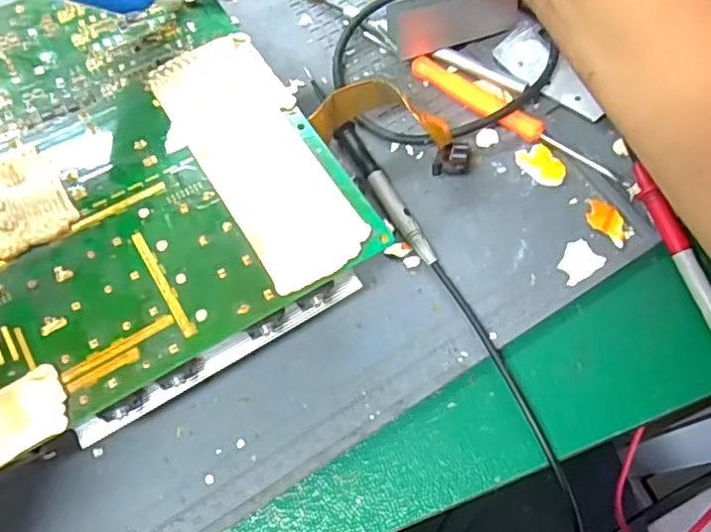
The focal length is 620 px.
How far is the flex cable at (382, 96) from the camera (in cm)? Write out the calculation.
Edge pixels: (311, 113), (470, 160)
Actual size ≈ 7.9 cm
Size in pixels = √((470 - 311)² + (160 - 113)²) = 166 px
Depth = focal length × actual size / size in pixels = 620 × 7.9 / 166 = 29.5 cm
